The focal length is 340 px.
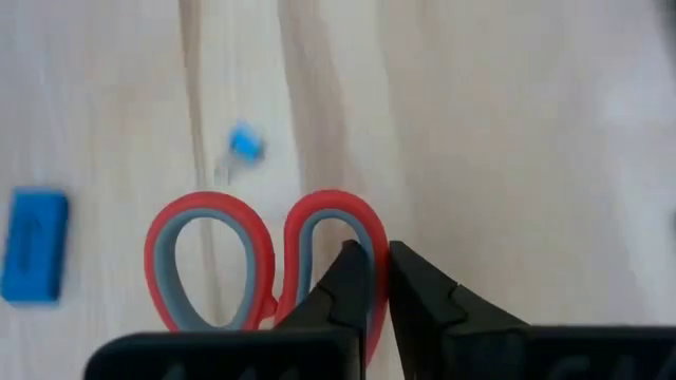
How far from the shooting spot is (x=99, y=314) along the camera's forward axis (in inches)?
5.95

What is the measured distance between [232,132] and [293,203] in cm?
4.4

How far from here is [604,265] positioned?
154 mm

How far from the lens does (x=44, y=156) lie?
160mm

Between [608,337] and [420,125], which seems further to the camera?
[420,125]

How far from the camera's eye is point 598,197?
0.159 m

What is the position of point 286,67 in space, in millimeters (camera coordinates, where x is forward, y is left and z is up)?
(166, 26, 62)

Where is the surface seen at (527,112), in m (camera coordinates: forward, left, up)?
(0.164, -0.090, 0.039)

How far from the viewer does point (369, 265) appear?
0.089 meters

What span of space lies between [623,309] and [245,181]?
0.594 feet

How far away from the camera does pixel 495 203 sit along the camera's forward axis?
158 millimetres

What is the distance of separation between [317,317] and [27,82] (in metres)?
0.196

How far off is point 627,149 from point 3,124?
299 millimetres

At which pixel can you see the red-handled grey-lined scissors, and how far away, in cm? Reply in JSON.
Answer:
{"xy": [264, 259], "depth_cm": 10.8}

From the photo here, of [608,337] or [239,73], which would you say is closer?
[608,337]

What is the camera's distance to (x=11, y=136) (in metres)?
0.161

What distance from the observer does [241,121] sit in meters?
0.162
